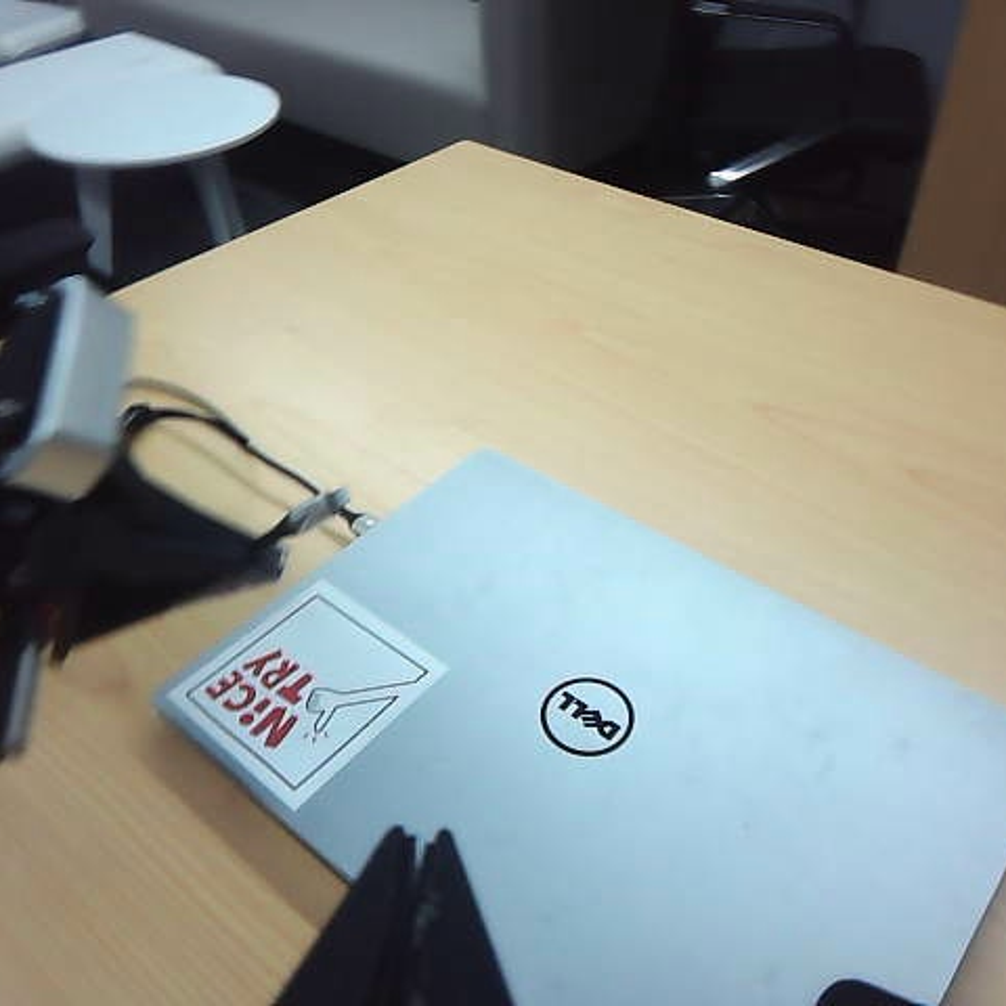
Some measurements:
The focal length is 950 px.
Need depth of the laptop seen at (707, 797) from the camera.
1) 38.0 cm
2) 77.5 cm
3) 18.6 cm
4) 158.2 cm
1
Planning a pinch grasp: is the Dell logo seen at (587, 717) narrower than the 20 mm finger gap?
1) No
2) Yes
1
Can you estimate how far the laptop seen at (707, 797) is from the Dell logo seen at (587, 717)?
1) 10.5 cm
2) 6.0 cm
2
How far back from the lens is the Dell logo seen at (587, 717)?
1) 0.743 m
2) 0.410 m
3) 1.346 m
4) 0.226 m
2
